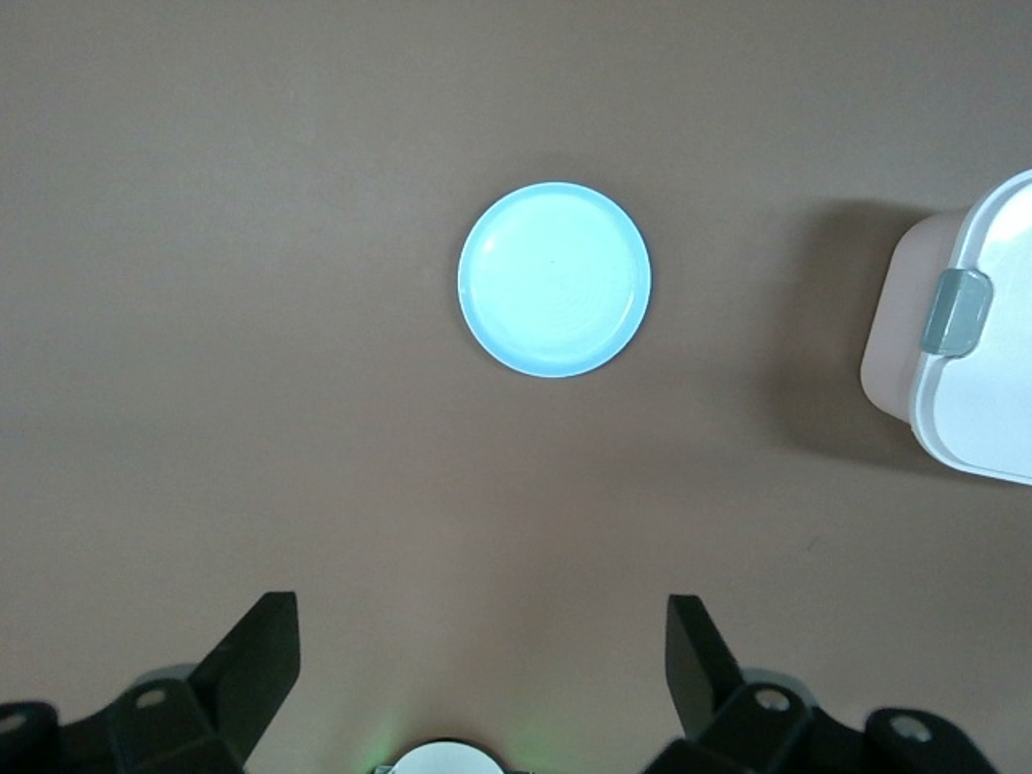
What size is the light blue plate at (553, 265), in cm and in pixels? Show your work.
Actual size ~ 18.5 cm
Opposite edges: (554, 183), (554, 376)
Size in the image = 376 - 183 = 193 px
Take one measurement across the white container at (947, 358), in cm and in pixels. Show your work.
Actual size ~ 21.2 cm
Opposite edges: (946, 213), (946, 463)
Size in the image = 463 - 213 = 250 px
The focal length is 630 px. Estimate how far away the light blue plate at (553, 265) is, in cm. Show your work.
Depth = focal length * actual size / size in the image = 630 * 18.5 / 193 = 60.4 cm
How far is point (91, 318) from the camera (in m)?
0.63
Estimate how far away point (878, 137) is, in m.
0.59
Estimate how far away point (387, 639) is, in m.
0.70
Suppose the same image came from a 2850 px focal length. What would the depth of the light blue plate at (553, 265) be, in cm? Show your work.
Depth = focal length * actual size / size in the image = 2850 * 18.5 / 193 = 273.2 cm
